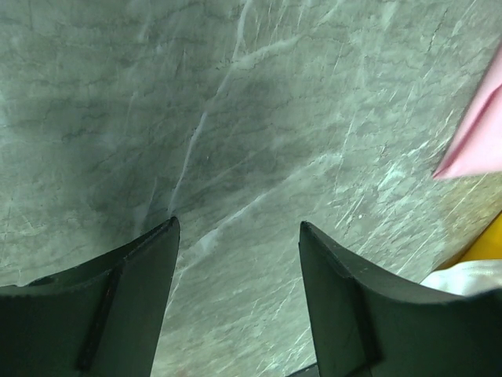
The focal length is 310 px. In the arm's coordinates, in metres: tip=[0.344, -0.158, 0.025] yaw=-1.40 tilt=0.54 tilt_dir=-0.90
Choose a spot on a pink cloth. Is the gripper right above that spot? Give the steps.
Pink cloth: pixel (474, 151)
Where the gripper would land: (224, 208)
Error right in the image ≈ 0.215 m
Error up in the image ≈ -0.015 m, ignoring height (the point only appears above the landing spot because of the viewpoint)
Image right, in the arm's axes = (cos(yaw), sin(yaw)) = (cos(-1.40), sin(-1.40)) = (0.170, -0.985)
Image up, in the arm's axes = (-sin(yaw), cos(yaw)) = (0.985, 0.170)
Move = error right × image right + error up × image up = 0.215 × (0.170, -0.985) + (-0.015) × (0.985, 0.170) = (0.022, -0.214) m
New position = tip + move = (0.344, -0.158) + (0.022, -0.214) = (0.366, -0.372) m
Distance to move = √(0.022² + (-0.214)²) = 0.215 m
Lined up (within 0.02 m)? 0.215 ≥ 0.02, so no
